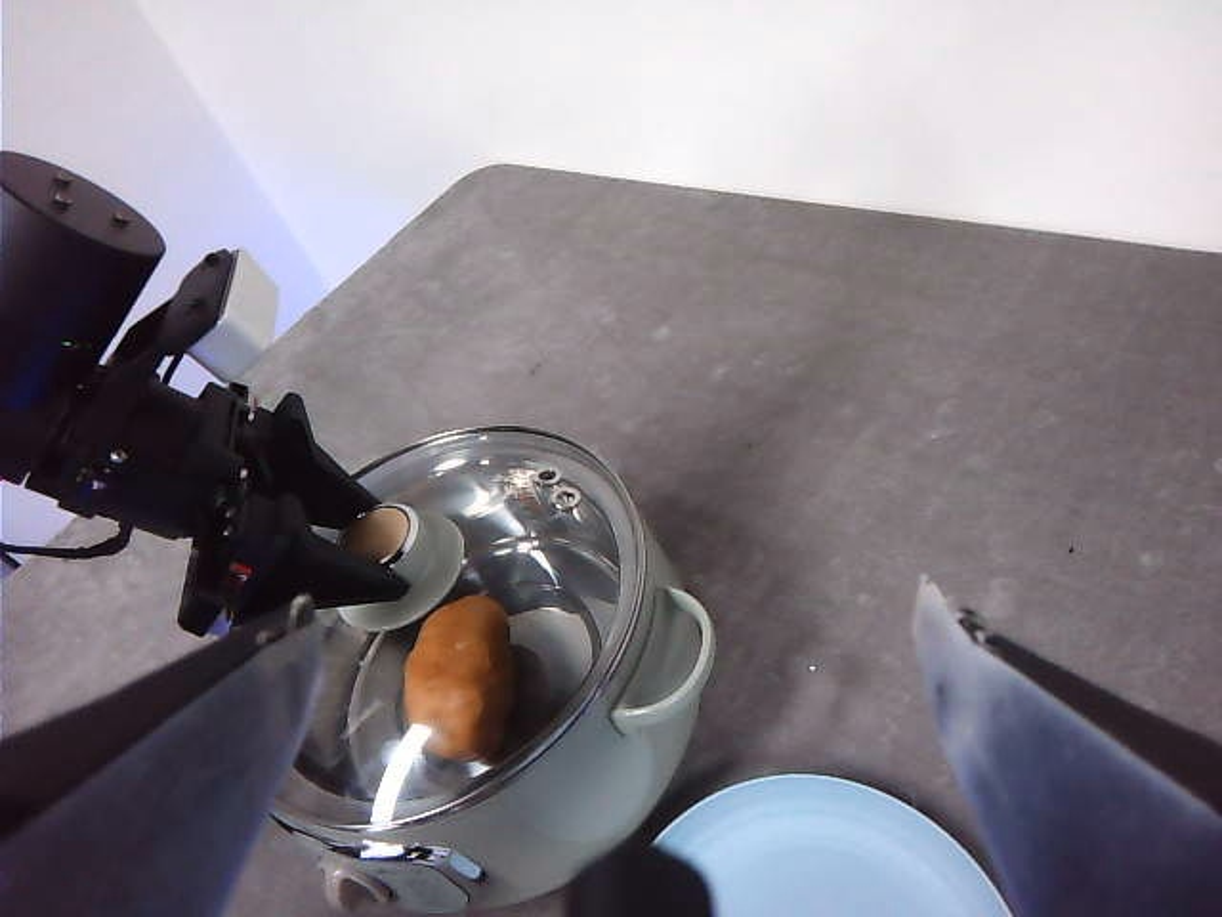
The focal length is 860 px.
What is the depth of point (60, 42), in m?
1.217
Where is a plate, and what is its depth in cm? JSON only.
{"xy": [791, 841], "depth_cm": 44.6}
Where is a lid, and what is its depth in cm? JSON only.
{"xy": [554, 539], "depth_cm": 52.6}
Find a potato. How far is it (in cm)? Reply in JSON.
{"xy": [461, 660], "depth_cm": 46.2}
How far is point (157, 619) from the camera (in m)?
0.707
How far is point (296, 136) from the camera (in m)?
1.319
